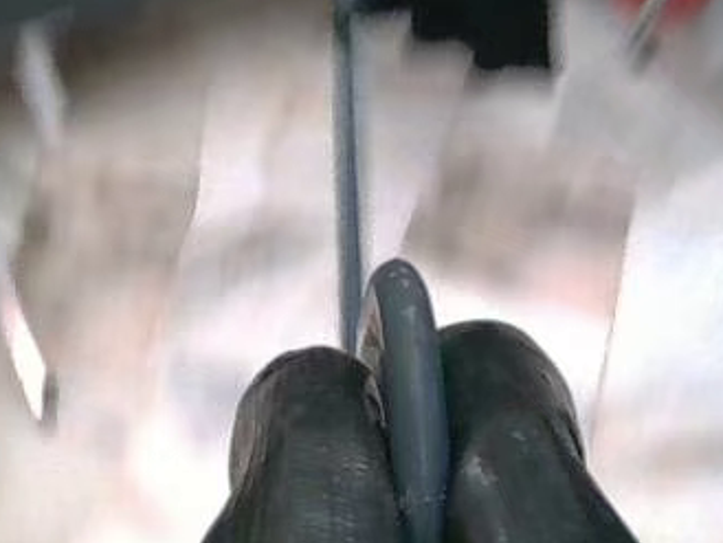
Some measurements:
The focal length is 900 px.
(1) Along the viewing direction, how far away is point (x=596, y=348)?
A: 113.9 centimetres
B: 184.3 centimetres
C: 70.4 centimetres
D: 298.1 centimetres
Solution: A
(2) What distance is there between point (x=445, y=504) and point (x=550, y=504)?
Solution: 0.9 centimetres
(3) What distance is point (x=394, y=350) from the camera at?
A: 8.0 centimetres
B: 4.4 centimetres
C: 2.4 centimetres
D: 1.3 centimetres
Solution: A
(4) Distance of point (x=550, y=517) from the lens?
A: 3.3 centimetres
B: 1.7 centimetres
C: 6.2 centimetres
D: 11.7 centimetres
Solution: C
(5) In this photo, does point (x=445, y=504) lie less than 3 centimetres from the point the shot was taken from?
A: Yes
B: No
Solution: B
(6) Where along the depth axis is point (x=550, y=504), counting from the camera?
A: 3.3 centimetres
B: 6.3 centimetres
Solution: B
